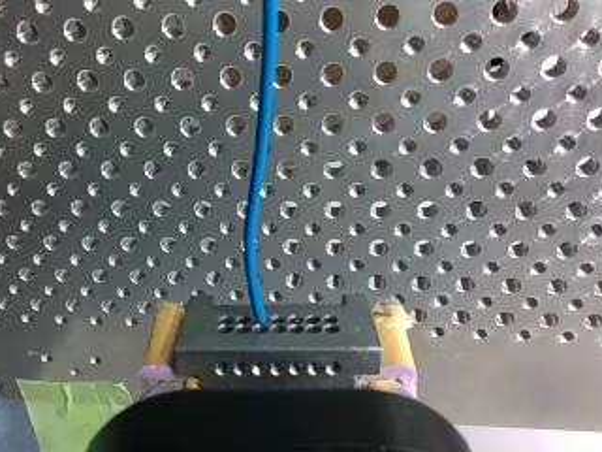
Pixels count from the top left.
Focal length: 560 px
In camera coordinates, the spot at column 561, row 219 has a depth of 24.7 cm.
In camera coordinates, the spot at column 412, row 129 has a depth of 23.0 cm.
In camera coordinates, the spot at column 303, row 185 has a depth of 24.8 cm.
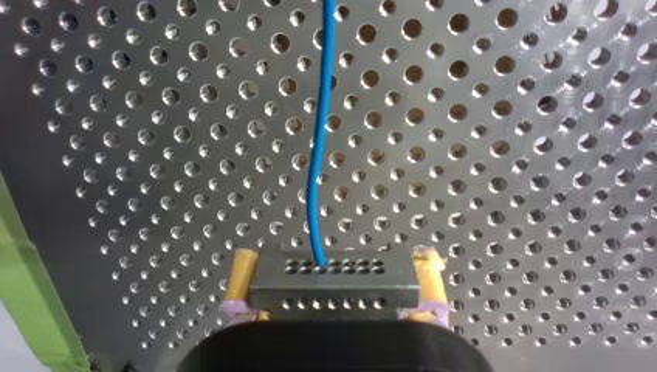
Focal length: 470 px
In camera coordinates, the spot at column 267, row 113 has a depth of 23.4 cm.
In camera coordinates, the spot at column 569, row 140 has a depth of 22.4 cm.
In camera coordinates, the spot at column 482, row 61 has a depth of 21.1 cm.
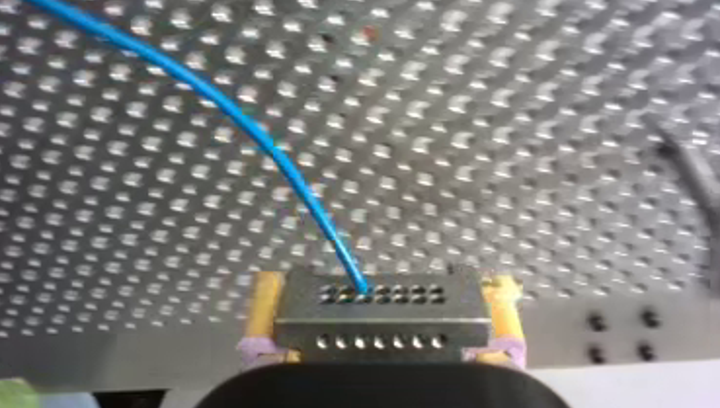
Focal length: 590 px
In camera coordinates, the spot at column 166, row 219 has a depth of 34.4 cm.
In camera coordinates, the spot at column 133, row 354 has a depth of 41.6 cm.
In camera coordinates, the spot at column 689, row 383 has a depth of 35.3 cm.
